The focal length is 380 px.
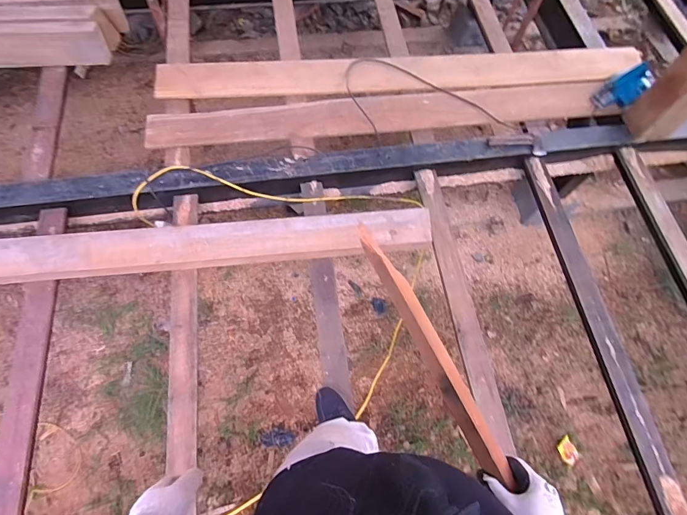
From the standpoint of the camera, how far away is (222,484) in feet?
6.468

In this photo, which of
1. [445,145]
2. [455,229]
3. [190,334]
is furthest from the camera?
[455,229]

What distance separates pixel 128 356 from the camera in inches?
88.79

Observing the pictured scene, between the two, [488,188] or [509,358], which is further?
[488,188]

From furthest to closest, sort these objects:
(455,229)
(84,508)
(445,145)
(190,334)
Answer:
1. (455,229)
2. (84,508)
3. (445,145)
4. (190,334)

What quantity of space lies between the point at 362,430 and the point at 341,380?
243 millimetres

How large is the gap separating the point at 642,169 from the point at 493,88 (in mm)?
808

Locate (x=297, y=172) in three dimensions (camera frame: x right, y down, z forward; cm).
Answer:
(-18.8, -34.7, 156.6)

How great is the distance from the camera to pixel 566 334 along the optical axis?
234.9 centimetres

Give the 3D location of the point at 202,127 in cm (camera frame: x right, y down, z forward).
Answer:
(-59.6, -55.3, 163.4)

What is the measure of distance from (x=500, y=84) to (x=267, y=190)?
118.3 centimetres

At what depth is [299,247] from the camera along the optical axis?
145.4 centimetres

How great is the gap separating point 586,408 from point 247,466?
194.8 cm

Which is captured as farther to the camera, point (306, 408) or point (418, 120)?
point (306, 408)

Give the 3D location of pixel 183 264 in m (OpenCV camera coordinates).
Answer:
(-0.594, 0.024, 1.441)

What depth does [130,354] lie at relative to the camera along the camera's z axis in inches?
89.10

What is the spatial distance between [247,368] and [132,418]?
0.622 meters

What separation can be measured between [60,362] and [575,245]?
2787mm

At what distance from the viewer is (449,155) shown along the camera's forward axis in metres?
1.580

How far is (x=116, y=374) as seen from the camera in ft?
7.255

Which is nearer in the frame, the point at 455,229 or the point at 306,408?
the point at 306,408

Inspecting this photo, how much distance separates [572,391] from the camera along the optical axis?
2.235 meters

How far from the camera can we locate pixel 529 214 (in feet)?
8.673
